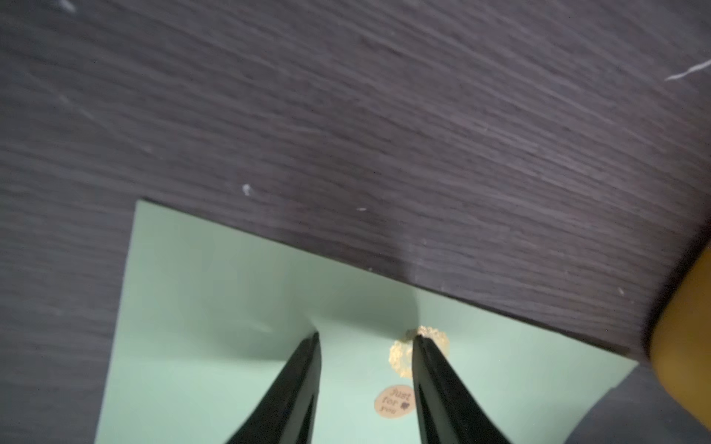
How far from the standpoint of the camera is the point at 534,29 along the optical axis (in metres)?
0.075

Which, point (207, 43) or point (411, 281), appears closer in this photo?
point (207, 43)

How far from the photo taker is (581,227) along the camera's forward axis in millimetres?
98

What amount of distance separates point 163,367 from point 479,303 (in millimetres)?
122

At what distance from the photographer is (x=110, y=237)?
0.244 feet

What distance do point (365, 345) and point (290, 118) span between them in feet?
0.272

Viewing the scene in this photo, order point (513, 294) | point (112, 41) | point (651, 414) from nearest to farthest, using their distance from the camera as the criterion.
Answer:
point (112, 41)
point (513, 294)
point (651, 414)

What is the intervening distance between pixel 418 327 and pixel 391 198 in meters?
0.052

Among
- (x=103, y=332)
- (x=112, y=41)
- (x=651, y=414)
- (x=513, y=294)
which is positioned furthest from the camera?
(x=651, y=414)

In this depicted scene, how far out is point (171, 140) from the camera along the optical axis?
2.73 inches

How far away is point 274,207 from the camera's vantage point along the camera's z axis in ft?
0.259

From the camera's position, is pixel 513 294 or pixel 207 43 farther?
pixel 513 294

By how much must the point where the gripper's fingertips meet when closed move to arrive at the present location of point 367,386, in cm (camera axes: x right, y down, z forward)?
(0.3, 1.8, 1.0)

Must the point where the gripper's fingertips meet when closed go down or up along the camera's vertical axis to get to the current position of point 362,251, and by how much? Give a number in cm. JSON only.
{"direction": "up", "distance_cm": 3.9}

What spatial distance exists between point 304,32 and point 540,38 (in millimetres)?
70

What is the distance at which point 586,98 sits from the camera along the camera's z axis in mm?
83

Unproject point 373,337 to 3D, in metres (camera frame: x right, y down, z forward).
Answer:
(0.005, 0.046, 0.099)

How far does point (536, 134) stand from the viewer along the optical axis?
0.084 meters

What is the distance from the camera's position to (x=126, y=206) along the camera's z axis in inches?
2.85

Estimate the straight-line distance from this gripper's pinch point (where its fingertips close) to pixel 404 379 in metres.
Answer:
0.028

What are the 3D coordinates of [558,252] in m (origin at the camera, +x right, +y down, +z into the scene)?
(0.080, 0.014, 0.100)

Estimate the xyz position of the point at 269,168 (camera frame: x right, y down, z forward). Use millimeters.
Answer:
(-28, -13, 75)

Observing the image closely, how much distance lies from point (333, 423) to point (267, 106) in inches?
4.79

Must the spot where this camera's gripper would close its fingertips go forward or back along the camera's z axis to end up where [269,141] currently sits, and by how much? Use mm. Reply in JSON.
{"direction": "back", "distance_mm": 22}

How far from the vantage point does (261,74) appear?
68mm

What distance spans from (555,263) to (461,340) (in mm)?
48
